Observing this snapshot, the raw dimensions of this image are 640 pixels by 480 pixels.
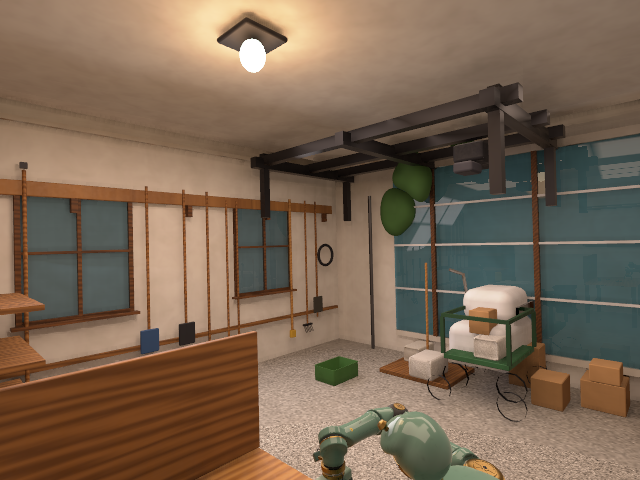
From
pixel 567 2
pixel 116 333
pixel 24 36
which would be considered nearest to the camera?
pixel 567 2

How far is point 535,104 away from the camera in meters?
4.17

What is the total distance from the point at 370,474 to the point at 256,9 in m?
3.43

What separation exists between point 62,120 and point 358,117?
3.24 m

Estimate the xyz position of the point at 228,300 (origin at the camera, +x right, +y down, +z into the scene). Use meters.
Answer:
(-1.292, 0.855, 5.299)

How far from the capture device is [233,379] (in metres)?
1.69

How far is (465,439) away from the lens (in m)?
3.41

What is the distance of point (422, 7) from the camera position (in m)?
2.39

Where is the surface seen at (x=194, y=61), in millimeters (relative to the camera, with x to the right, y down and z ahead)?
(-1010, -1436, 3018)

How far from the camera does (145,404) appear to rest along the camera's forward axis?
1412mm

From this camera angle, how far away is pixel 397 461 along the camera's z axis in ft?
2.62

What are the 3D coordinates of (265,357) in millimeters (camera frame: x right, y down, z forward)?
(-852, 1836, 5863)

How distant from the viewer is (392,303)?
247.81 inches

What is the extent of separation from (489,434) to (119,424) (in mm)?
3342

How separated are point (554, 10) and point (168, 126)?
13.273 ft

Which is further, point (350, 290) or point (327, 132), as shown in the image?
point (350, 290)

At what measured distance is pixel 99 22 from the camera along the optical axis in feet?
8.09

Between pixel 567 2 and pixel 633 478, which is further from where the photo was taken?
pixel 633 478

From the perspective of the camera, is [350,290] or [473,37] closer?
[473,37]

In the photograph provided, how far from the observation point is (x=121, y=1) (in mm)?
2262

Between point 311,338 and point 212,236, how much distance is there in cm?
261.4

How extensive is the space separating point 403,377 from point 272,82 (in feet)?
12.84

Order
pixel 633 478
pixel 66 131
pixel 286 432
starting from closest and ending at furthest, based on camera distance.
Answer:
pixel 633 478, pixel 286 432, pixel 66 131
